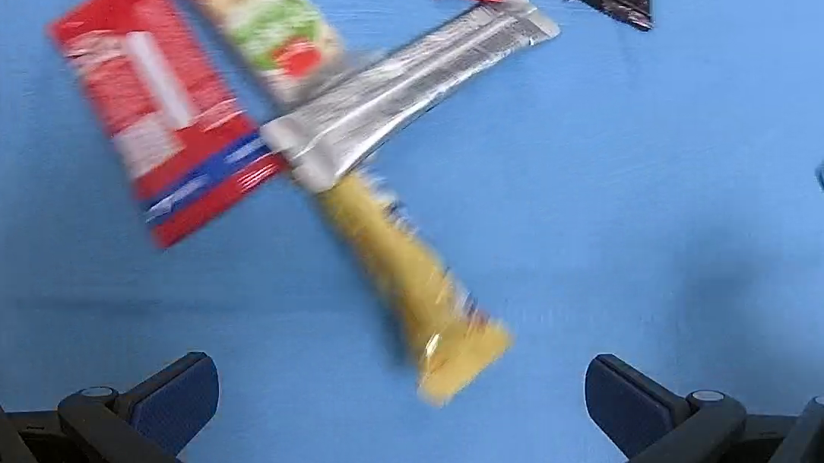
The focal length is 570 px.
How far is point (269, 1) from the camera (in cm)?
22.9
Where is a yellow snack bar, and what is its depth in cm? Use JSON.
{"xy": [454, 339], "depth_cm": 20.2}
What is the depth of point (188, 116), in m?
0.23
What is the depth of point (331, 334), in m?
0.23
